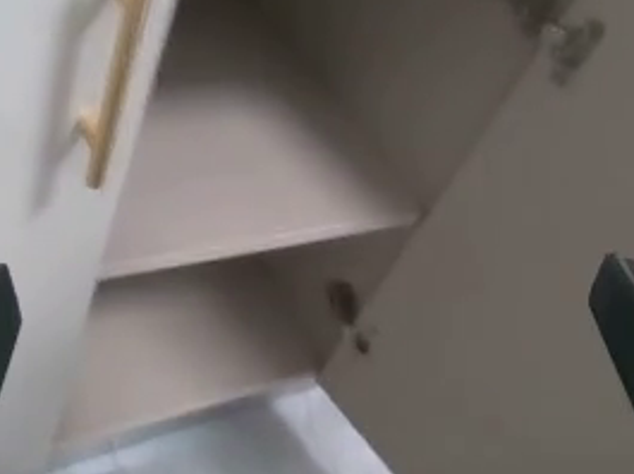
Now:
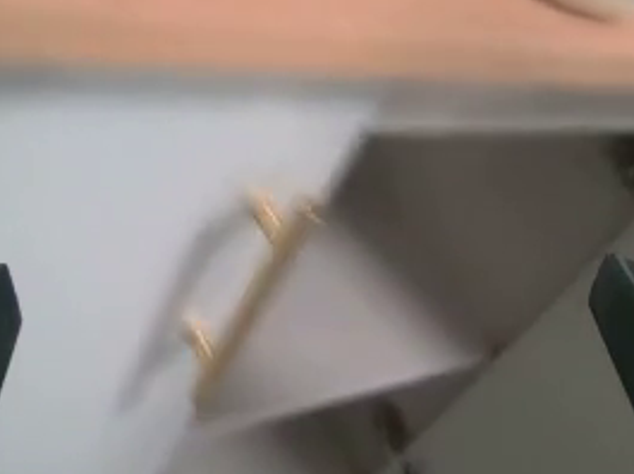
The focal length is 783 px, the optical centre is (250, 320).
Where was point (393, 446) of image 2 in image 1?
[345, 320]
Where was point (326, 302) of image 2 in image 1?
[260, 167]
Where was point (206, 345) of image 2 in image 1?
[94, 131]
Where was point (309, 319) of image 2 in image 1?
[243, 180]
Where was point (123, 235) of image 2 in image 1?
out of view
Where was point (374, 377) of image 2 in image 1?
[303, 228]
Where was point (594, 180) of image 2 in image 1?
[497, 31]
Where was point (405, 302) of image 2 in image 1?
[339, 169]
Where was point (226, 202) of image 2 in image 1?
out of view
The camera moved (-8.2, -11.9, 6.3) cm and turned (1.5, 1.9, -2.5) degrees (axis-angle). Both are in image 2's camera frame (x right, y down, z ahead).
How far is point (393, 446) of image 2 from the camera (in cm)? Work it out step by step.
Same point in image 1: (345, 320)
Lens distortion: small
Corrected for the turn = (345, 320) rotated by (-1.5, -1.9, 2.5) degrees = (318, 344)
Disparity in y = 344 - 446 = -102 px
Pixels from centre = 344 - 320 = 24 px
Depth = (focal length * move down - pixels from centre * move ahead) / disparity = (783 * (-11.9) - 24 * 6.3) / (-102) = (-9317.7 - 151.2) / (-102) = -9468.9 / (-102) = 92.8 cm
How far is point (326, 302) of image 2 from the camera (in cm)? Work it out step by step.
Same point in image 1: (260, 167)
Lens distortion: small
Corrected for the turn = (260, 167) rotated by (-1.5, -1.9, 2.5) degrees = (240, 188)
Disparity in y = 188 - 302 = -114 px
Pixels from centre = 188 - 320 = -132 px
Depth = (focal length * move down - pixels from centre * move ahead) / disparity = (783 * (-11.9) - (-132) * 6.3) / (-114) = (-9317.7 - (-831.6)) / (-114) = -8486.1 / (-114) = 74.4 cm
